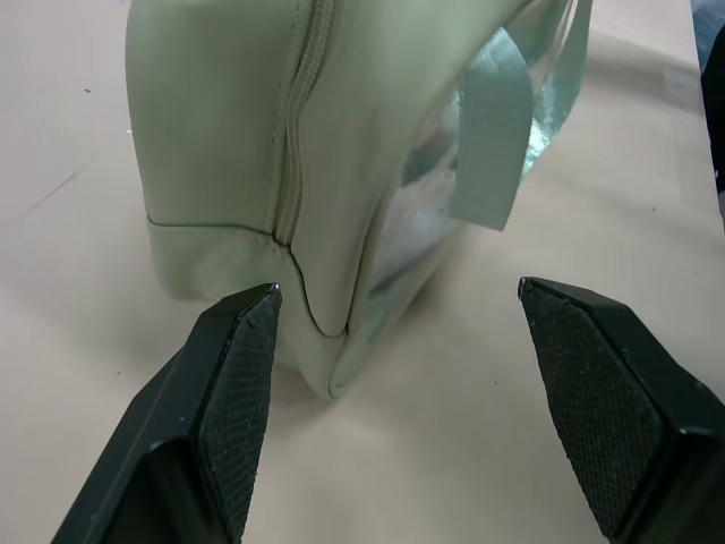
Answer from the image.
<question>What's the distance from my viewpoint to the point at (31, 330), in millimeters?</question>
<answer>about 207 mm</answer>
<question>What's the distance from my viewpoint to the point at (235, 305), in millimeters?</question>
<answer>about 85 mm</answer>
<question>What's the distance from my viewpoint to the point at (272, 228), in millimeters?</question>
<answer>about 124 mm</answer>
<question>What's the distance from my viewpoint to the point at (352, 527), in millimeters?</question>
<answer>about 163 mm</answer>
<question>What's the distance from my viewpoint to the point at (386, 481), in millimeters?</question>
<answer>about 175 mm</answer>
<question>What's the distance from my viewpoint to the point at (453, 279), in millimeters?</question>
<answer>about 237 mm</answer>
